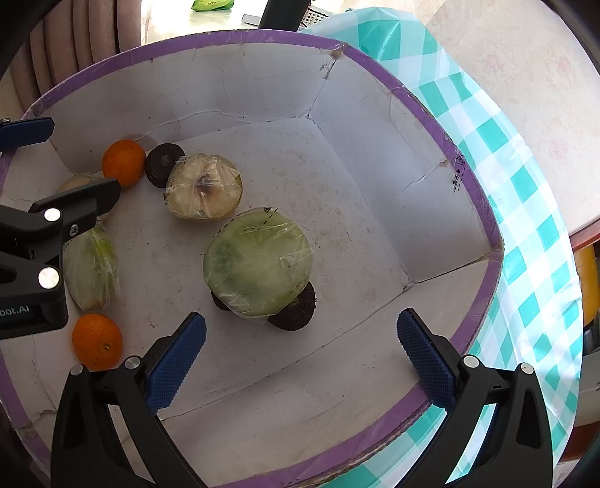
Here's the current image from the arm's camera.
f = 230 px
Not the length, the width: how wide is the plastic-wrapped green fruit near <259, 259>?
6.1 centimeters.

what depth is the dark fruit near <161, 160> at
16.4 centimeters.

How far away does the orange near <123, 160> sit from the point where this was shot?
14.1 centimeters.

